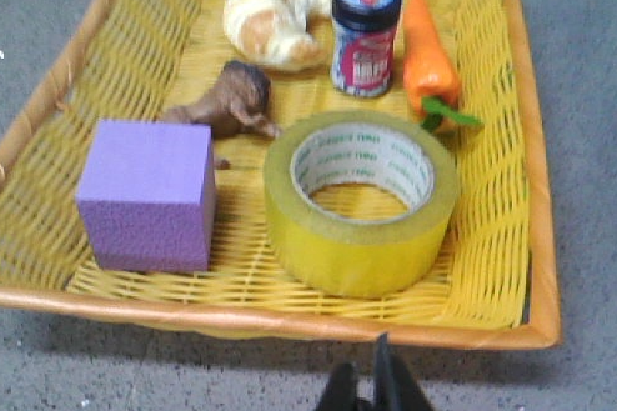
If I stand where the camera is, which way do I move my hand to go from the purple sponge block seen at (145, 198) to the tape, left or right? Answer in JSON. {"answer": "right"}
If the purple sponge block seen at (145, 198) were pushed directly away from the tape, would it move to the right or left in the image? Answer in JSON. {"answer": "left"}
